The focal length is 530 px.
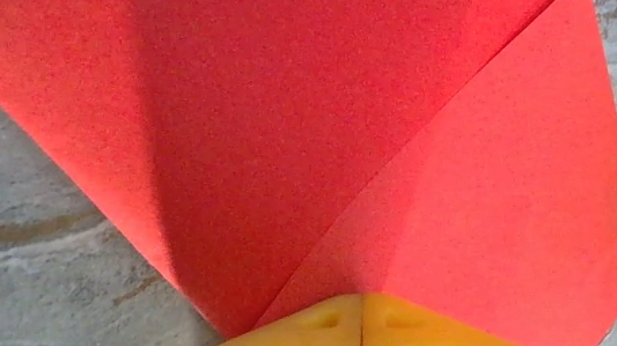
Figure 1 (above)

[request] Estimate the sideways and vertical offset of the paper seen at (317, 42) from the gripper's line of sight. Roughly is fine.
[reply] 6 mm to the left / 49 mm up
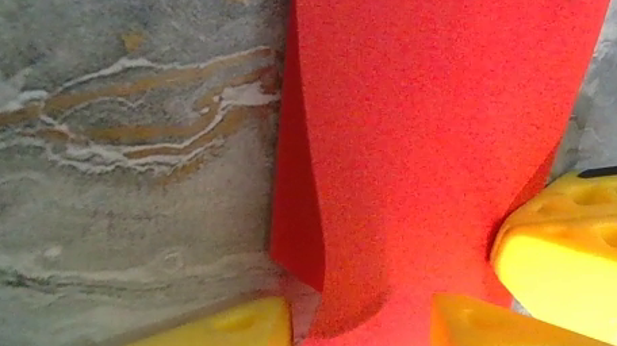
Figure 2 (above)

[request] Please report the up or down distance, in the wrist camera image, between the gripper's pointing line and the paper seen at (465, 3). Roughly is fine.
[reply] 49 mm up
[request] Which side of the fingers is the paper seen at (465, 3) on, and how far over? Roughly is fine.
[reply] 20 mm to the right
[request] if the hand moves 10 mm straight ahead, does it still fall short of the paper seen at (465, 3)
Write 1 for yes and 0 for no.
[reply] 1
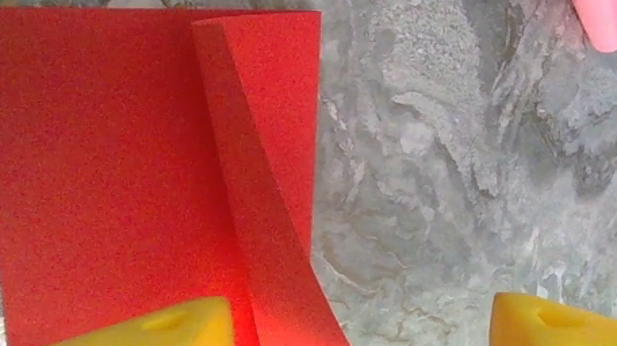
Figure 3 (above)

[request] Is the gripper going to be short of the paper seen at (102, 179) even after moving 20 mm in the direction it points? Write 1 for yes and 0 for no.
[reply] 1
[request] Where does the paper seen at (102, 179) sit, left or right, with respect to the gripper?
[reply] left
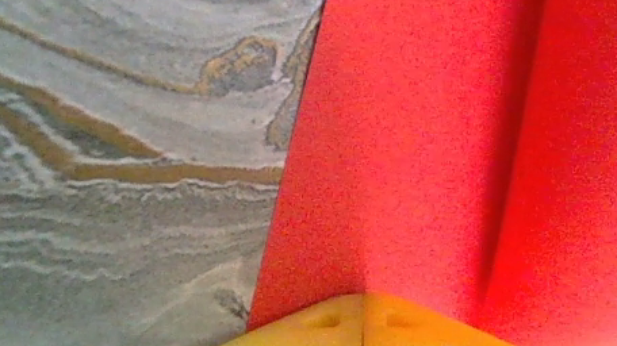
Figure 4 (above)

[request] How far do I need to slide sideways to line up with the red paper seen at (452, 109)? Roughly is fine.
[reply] 15 mm to the right
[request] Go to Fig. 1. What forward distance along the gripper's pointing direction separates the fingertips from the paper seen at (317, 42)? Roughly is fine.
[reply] approximately 6 mm
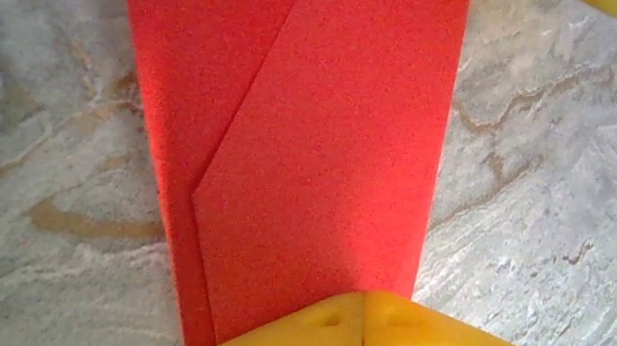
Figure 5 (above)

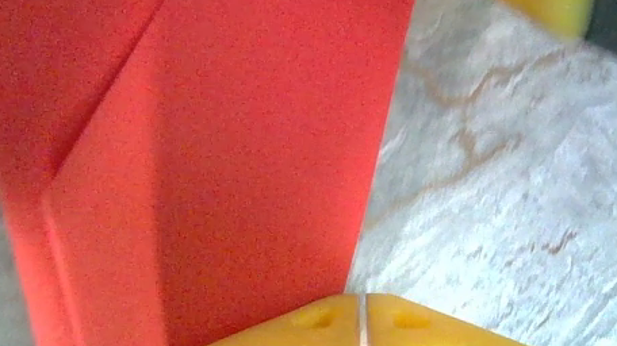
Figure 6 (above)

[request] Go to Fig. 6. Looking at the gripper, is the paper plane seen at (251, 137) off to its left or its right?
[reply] left
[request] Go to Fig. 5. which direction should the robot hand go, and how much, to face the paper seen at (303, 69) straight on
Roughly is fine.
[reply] 8 mm to the left / 46 mm up
